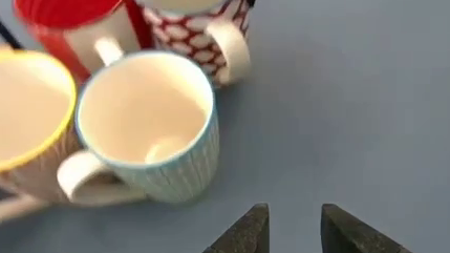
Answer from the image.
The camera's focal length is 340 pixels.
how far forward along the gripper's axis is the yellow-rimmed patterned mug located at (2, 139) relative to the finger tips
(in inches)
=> 4.8 in forward.
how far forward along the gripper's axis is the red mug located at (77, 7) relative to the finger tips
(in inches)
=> 8.0 in forward.
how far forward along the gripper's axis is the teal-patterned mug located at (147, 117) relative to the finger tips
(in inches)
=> 6.0 in forward.
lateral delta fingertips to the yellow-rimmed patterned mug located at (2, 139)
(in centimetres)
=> Maybe 18.8 cm to the left.
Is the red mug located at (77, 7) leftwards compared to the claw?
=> Yes.
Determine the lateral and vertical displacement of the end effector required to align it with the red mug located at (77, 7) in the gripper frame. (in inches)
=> Move 6.5 in to the left and 3.1 in up.
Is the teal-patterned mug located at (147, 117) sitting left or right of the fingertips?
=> I'd say left.
